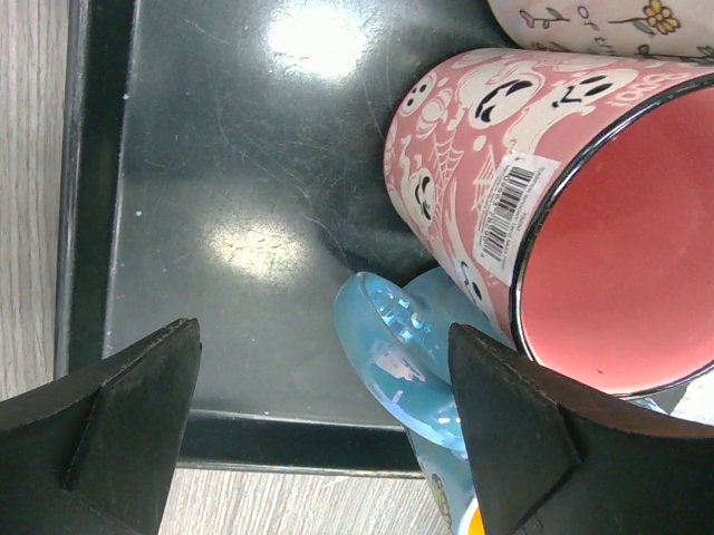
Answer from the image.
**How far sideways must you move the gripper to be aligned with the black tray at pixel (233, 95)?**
Left: 1.4 inches.

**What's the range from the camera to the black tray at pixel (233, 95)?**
Around 7.5 inches.

